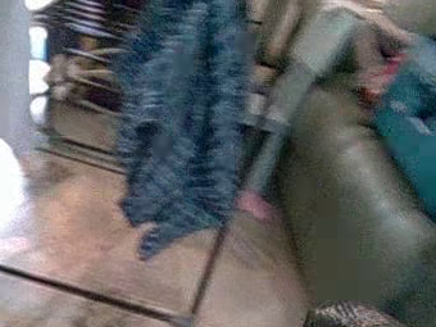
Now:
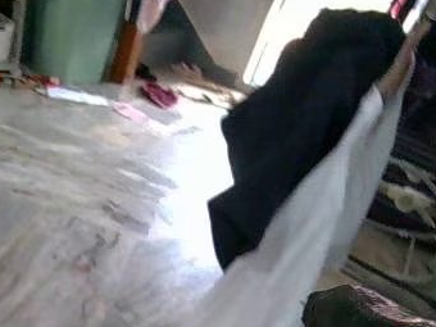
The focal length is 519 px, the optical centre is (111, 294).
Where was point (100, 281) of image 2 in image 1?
out of view
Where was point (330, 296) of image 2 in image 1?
on the gripper
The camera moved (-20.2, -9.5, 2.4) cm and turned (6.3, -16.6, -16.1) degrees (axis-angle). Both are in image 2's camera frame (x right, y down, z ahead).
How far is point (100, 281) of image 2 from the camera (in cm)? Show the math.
Same point in image 1: out of view, so can't triangulate
Estimated depth ≈ 135.9 cm
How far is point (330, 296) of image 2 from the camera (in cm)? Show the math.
Same point in image 1: it moves with the camera, so can't triangulate
Estimated depth ≈ 9.5 cm
